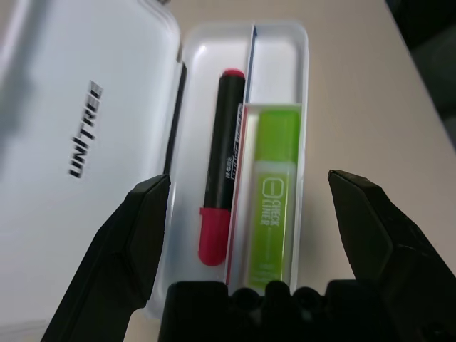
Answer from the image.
Query: How long is it, the marker at column 216, row 210?
a) 609 millimetres b) 278 millimetres c) 127 millimetres
Result: c) 127 millimetres
Query: Give me the depth of the marker at column 216, row 210.
a) 167 millimetres b) 316 millimetres c) 596 millimetres d) 1125 millimetres
Result: a) 167 millimetres
Query: Give your best guess for how wide the marker at column 216, row 210 is. I need it in millimeters.
Result: 17 millimetres
